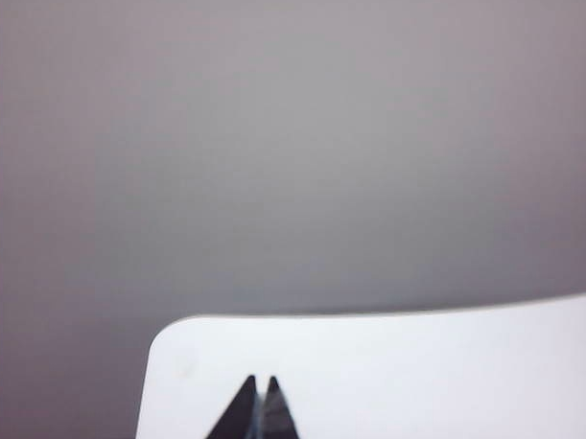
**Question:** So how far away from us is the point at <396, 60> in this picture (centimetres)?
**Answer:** 72.9 centimetres.

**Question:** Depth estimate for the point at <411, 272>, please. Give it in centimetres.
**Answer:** 93.7 centimetres.

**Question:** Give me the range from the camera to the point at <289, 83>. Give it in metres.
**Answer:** 0.722 metres.

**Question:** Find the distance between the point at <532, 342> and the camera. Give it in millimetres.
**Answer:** 494 millimetres.

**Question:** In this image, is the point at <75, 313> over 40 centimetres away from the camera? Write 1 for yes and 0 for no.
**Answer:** 1

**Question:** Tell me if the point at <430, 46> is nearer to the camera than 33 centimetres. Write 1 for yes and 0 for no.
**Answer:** 0

